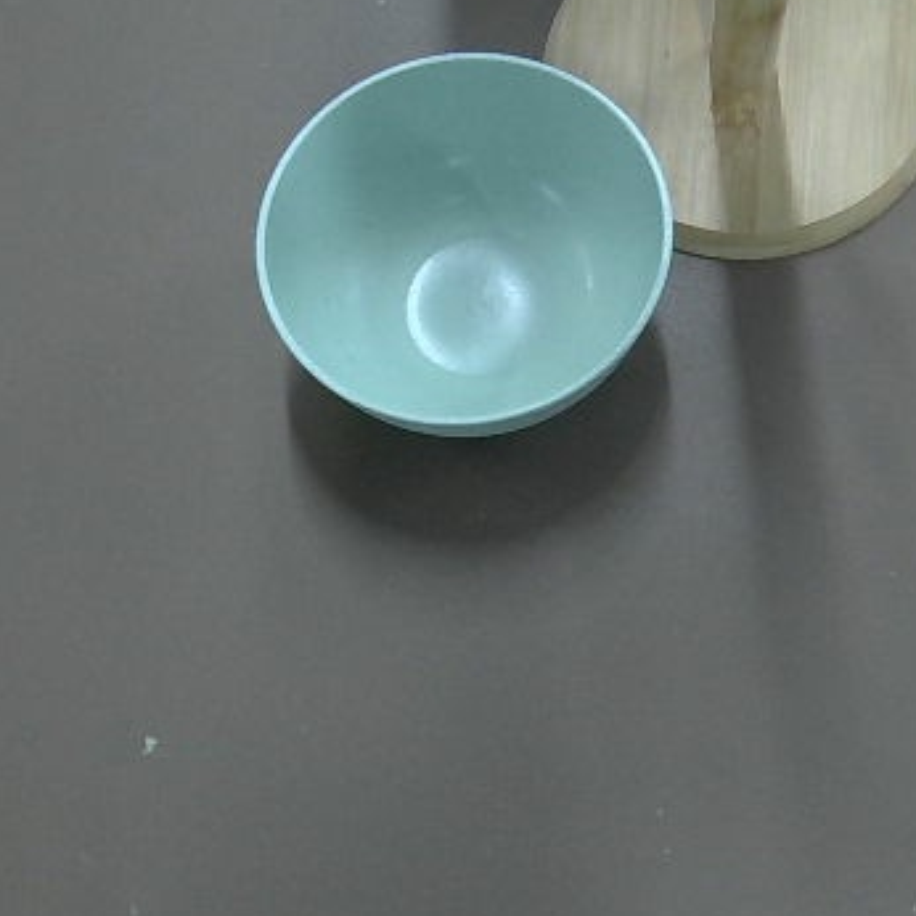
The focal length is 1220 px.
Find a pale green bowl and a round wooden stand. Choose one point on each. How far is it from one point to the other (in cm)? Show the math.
Pale green bowl: at (467, 215), depth ≈ 43.9 cm
Round wooden stand: at (750, 25), depth ≈ 41.5 cm
Offset in the image plane ≈ 11.4 cm
Depth offset = 43.9 - 41.5 = 2.4 cm
Straight-line distance = √(offset in the image plane² + depth offset²) = √(11.4² + 2.4²) = 11.6 cm
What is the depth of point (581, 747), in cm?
39.8
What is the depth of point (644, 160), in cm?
39.6
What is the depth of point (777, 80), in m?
0.451
